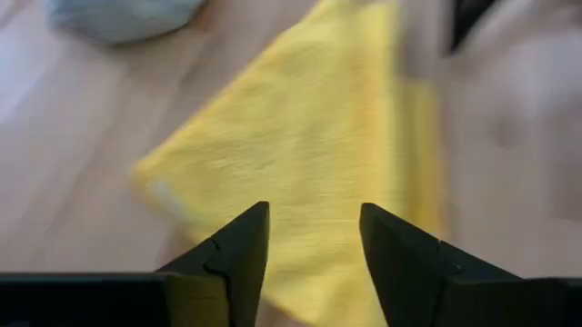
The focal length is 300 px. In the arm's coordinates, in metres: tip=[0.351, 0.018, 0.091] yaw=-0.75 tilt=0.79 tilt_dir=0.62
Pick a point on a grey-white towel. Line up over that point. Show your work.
Grey-white towel: pixel (119, 14)
Where the gripper would land: (279, 253)
Error right in the image ~ -0.125 m
Error up in the image ~ 0.158 m
Image right, in the arm's axes = (cos(yaw), sin(yaw)) = (cos(-0.75), sin(-0.75)) = (0.732, -0.682)
Image up, in the arm's axes = (-sin(yaw), cos(yaw)) = (0.682, 0.732)
Move = error right * image right + error up * image up = -0.125 * (0.732, -0.682) + 0.158 * (0.682, 0.732) = (0.016, 0.201) m
New position = tip + move = (0.351, 0.018) + (0.016, 0.201) = (0.367, 0.219) m
Length of the move = sqrt(0.016**2 + 0.201**2) = 0.202 m
Lined up already (within 0.02 m)? 0.202 >= 0.02, so no
